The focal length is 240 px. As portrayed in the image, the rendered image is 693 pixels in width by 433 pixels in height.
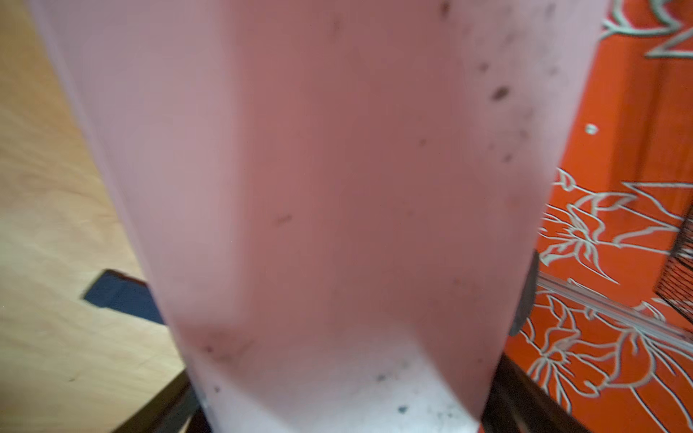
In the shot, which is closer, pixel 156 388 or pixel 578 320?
pixel 156 388

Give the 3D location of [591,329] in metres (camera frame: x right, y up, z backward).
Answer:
(0.709, -0.337, -0.717)

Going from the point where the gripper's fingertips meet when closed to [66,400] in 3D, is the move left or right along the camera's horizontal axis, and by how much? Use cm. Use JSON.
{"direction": "left", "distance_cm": 23.2}

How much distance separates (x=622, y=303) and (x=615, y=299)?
0.02 metres

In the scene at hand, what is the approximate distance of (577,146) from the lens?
0.48 metres

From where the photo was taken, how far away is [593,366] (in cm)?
67.1

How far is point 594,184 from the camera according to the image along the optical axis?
0.51m

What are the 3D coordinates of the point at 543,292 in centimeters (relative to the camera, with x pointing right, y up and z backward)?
(65.8, -27.2, -83.4)

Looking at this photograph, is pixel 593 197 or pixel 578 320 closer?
pixel 593 197

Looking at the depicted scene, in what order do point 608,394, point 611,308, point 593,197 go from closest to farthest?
point 593,197 → point 608,394 → point 611,308

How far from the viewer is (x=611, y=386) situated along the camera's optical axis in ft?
2.08

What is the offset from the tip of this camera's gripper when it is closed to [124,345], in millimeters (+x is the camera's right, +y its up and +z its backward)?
(-199, -62, -118)

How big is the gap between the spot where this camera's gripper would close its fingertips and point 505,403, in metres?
0.05

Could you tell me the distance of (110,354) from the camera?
0.682 ft

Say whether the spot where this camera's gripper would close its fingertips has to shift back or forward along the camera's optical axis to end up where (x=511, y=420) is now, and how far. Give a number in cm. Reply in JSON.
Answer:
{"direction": "back", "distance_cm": 3.7}

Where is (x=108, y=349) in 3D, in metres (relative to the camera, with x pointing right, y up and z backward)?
(-0.207, -0.113, -0.207)

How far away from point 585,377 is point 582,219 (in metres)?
0.42

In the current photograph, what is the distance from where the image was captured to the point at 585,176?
512 mm

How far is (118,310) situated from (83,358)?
43 millimetres

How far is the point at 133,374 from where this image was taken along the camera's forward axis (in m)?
0.22

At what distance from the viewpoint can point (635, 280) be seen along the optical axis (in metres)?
0.61

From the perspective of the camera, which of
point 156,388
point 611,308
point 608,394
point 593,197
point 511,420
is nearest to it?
point 511,420

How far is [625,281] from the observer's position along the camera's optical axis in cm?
63.2

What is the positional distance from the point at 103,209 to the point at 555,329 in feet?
3.49

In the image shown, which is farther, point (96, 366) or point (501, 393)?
point (96, 366)

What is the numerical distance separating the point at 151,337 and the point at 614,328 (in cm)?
107.0
